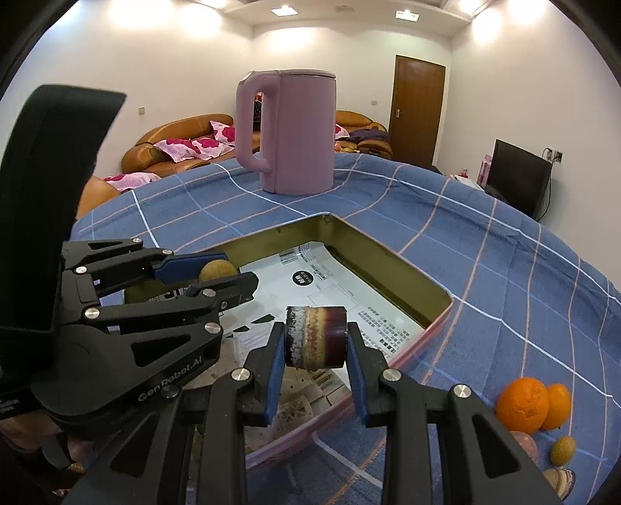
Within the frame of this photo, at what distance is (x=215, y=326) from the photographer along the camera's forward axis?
0.307 ft

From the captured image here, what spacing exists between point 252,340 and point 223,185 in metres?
0.325

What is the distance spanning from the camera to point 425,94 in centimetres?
290.0

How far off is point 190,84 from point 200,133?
0.851 meters

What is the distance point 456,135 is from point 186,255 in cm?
377.6

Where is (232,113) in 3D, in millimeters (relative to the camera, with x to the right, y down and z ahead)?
(-1317, -2523, 3152)

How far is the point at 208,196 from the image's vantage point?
0.361 meters

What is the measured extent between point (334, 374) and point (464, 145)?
11.111ft

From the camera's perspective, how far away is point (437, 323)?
0.126m

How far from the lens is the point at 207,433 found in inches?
1.86

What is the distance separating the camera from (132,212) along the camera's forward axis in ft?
0.970

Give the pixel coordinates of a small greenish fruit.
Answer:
(562, 450)

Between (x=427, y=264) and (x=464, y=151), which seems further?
(x=464, y=151)

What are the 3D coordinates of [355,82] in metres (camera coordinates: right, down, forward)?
(0.711, -3.104, 3.075)

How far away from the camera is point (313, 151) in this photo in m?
0.350

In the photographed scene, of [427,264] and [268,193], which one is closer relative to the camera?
[427,264]

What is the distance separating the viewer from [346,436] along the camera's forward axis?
0.113 meters

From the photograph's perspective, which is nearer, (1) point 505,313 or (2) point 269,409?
(2) point 269,409
